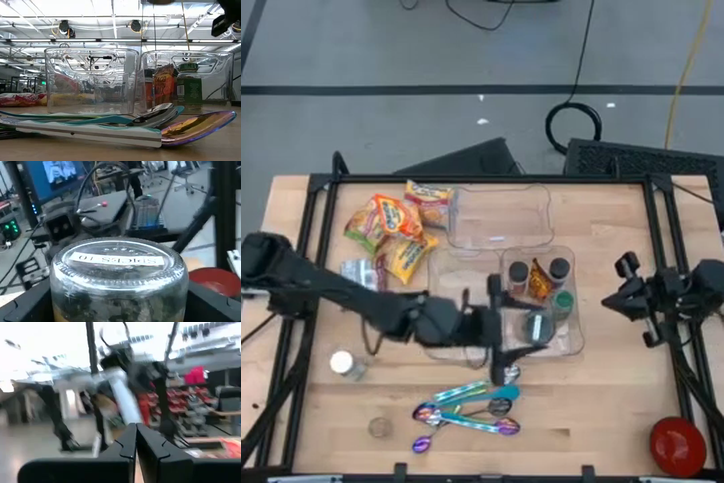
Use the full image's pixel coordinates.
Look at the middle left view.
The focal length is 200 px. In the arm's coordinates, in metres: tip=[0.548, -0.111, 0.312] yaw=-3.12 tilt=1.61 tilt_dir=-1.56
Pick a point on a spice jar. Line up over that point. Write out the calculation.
Spice jar: pixel (117, 294)
Spot straight below the gripper: (111, 280)
Gap right in the picture ≈ 0.002 m
Gap up in the picture ≈ -0.041 m
Picture right, in the arm's axes = (cos(yaw), sin(yaw)) = (cos(-3.12), sin(-3.12)) = (-1.000, -0.022)
Picture up, in the arm's axes = (-sin(yaw), cos(yaw)) = (0.022, -1.000)
Move = gap right × picture right + gap up × picture up = 0.002 × (-1.000, -0.022) + (-0.041) × (0.022, -1.000) = (-0.003, 0.041) m
Goal = tip + move = (0.548, -0.111) + (-0.003, 0.041) = (0.545, -0.070) m
Length of the move = √((-0.003)² + 0.041²) = 0.041 m
Lined up before moving (within 0.02 m)? 0.041 ≥ 0.02, so no
